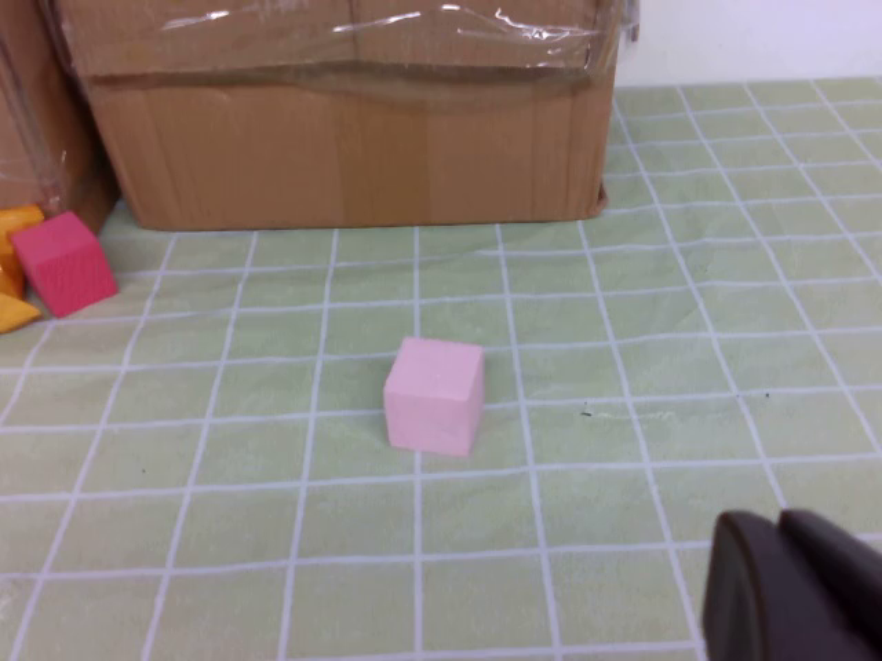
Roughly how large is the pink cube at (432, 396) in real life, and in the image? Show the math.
Physical size ≈ 4.7 cm
Edges: (425, 450), (441, 340)
Size in pixels = √((441 - 425)² + (450 - 340)²) = 111 px
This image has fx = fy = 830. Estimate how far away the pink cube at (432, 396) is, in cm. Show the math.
Depth = focal length × physical size / size in pixels = 830 × 4.7 / 111 = 35.1 cm
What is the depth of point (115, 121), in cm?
44.2
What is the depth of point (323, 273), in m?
0.45
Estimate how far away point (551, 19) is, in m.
0.40
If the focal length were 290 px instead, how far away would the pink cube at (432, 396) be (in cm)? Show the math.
Depth = focal length × physical size / size in pixels = 290 × 4.7 / 111 = 12.3 cm
